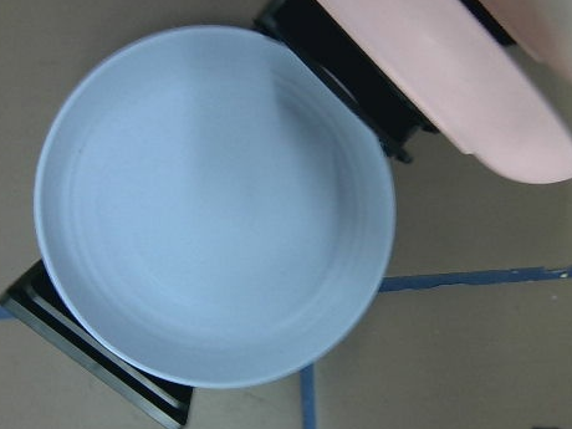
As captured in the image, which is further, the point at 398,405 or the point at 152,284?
the point at 398,405

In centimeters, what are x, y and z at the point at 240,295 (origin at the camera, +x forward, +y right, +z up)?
(35.1, -2.8, -4.9)

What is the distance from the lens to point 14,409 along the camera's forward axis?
0.364m

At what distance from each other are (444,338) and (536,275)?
7.4 centimetres

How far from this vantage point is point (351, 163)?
0.333 m

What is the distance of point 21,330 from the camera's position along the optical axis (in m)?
0.355

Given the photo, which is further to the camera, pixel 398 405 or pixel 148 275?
pixel 398 405

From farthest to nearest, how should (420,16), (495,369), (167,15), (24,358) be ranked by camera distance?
(495,369), (24,358), (167,15), (420,16)

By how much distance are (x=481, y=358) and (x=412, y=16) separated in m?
0.257

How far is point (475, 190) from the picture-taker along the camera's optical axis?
1.163 ft

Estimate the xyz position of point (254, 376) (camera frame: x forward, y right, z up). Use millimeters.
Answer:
(324, -18, -92)

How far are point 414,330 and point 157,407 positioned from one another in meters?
0.167

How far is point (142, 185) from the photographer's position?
13.41 inches

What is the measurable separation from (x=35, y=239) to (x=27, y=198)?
0.081ft

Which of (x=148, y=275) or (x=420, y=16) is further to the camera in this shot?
(x=148, y=275)

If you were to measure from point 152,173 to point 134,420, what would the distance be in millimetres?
166

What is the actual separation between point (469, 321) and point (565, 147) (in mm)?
174

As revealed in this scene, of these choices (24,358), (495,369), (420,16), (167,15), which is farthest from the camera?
(495,369)

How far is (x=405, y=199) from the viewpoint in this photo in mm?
348

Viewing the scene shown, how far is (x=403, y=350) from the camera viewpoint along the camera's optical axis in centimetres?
36.8

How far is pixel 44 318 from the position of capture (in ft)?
1.100

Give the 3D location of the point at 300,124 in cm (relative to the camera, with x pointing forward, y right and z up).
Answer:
(33.7, 0.8, 5.2)

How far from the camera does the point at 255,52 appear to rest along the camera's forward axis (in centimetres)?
32.1
